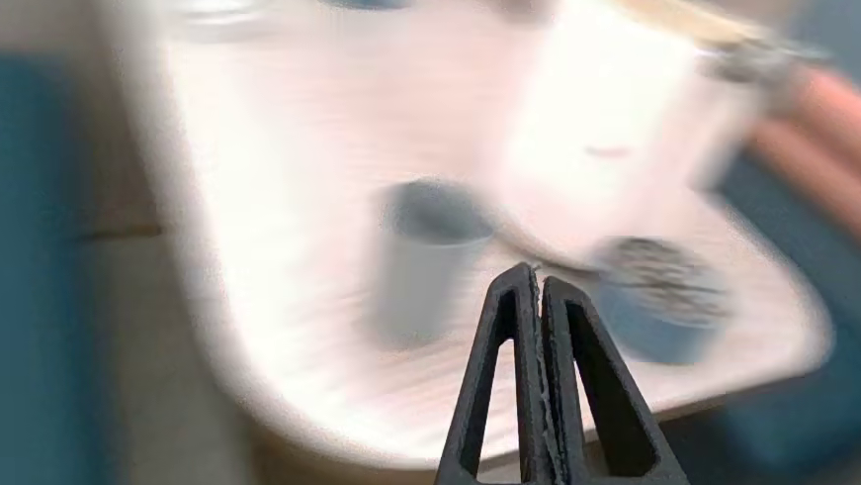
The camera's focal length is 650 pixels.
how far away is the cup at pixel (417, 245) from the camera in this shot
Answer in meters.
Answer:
Approx. 0.445 meters.
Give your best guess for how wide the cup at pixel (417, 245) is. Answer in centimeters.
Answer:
Approx. 6.5 centimeters.
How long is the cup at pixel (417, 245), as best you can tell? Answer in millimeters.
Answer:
Approx. 128 millimeters.
